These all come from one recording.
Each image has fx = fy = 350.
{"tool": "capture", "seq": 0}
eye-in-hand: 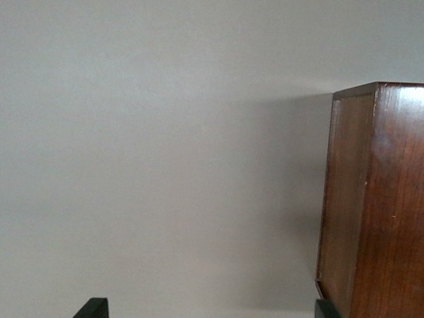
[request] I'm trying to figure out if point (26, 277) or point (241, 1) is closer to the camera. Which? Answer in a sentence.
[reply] Point (241, 1) is nearer the lens.
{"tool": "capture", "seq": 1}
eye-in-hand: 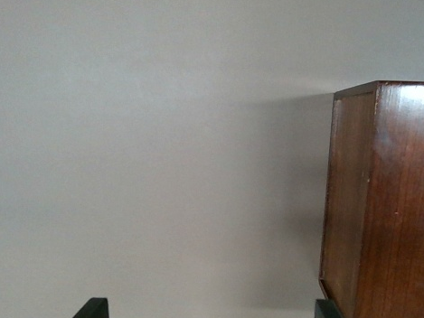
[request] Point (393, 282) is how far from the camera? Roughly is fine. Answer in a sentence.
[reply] It's about 0.41 meters away.
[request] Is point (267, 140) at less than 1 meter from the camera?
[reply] Yes
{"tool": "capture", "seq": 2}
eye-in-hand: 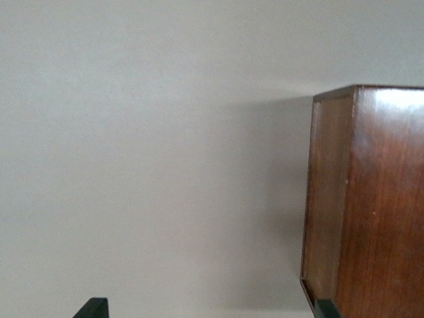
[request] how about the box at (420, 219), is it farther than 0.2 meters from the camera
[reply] Yes
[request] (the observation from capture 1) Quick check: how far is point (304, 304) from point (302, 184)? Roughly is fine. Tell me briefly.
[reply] 0.24 meters or so.
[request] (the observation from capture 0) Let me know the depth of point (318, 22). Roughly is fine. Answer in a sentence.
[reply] I'd estimate 0.58 meters.
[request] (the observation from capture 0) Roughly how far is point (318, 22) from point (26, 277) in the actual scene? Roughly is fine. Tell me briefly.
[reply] Roughly 0.71 meters in a straight line.
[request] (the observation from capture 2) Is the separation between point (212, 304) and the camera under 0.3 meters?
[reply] No
